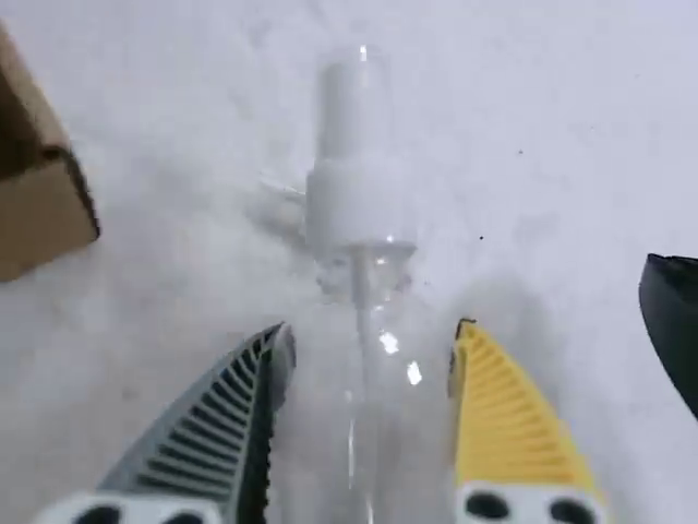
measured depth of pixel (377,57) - 214 mm
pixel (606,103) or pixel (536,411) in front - Pixel (536,411)
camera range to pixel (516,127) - 231 mm
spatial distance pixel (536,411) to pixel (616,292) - 142 mm
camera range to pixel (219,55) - 187 mm
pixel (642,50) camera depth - 297 mm
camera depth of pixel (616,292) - 214 mm
